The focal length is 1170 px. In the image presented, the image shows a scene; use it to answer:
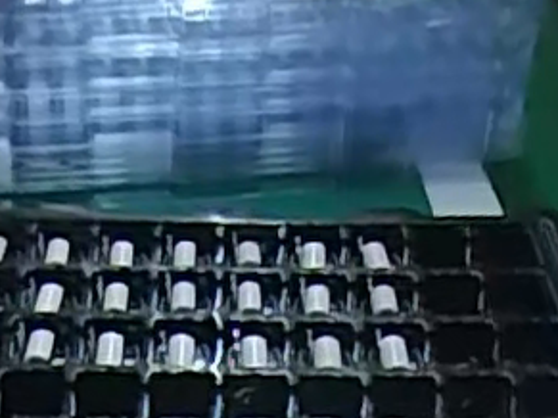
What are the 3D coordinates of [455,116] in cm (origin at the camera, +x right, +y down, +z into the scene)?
(10.2, -5.4, 68.4)

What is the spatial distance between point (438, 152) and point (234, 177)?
4.79 inches

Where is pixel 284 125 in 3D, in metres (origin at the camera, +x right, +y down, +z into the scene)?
(0.003, -0.047, 0.660)

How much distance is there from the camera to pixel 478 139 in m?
0.69

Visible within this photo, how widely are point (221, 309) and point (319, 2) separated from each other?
19.9cm

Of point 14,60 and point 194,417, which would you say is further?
point 14,60

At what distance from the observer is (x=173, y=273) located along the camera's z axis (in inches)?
22.69

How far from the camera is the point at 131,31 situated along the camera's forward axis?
0.62 metres

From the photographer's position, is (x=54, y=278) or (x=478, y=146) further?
(x=478, y=146)

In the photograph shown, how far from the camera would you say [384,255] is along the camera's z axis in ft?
1.93

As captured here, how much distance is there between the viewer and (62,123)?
63.5 cm

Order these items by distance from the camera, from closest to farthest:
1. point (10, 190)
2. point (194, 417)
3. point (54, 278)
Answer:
point (194, 417), point (54, 278), point (10, 190)

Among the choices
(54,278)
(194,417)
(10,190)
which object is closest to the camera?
(194,417)

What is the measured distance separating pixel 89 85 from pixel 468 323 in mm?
242

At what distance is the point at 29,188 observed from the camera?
0.65 m

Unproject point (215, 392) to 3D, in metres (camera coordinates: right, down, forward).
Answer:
(-0.028, 0.081, 0.515)

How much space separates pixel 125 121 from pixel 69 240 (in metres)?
0.08

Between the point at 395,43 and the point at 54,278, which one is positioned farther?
the point at 395,43

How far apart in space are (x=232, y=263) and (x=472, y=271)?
4.66 inches

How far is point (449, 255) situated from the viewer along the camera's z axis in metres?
0.59

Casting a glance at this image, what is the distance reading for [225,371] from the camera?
521 millimetres

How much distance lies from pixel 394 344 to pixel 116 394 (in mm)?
129

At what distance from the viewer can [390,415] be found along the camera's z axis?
51.5 cm
